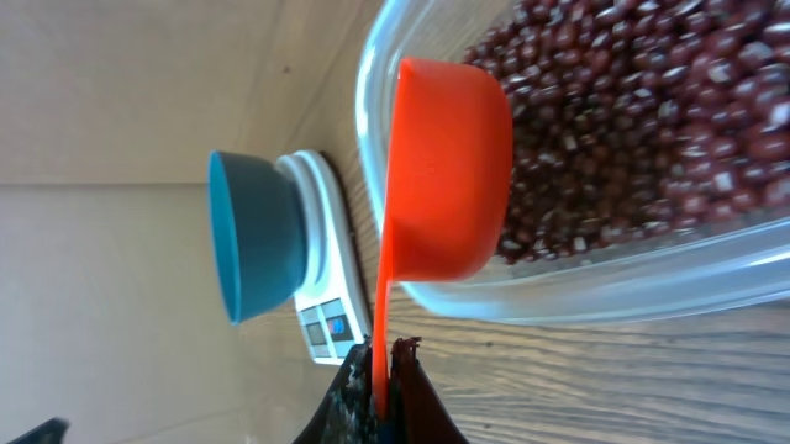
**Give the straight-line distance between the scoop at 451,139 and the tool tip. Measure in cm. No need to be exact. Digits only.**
6

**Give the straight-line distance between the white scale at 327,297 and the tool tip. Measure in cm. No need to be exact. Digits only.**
29

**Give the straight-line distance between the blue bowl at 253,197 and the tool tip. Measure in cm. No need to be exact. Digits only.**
26

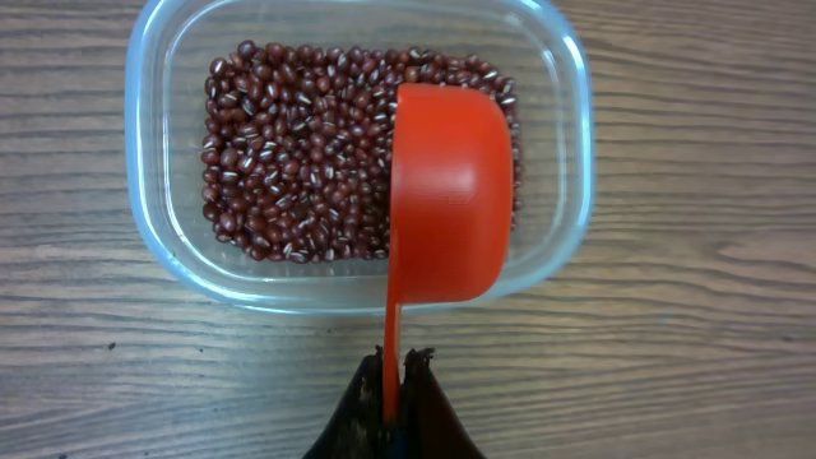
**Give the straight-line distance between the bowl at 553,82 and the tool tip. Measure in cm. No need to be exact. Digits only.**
13

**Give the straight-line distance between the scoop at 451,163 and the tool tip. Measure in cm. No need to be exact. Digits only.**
5

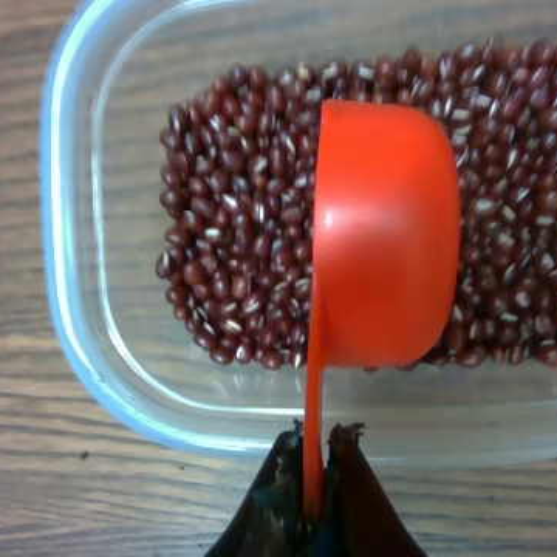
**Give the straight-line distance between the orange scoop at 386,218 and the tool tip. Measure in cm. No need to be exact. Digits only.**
5

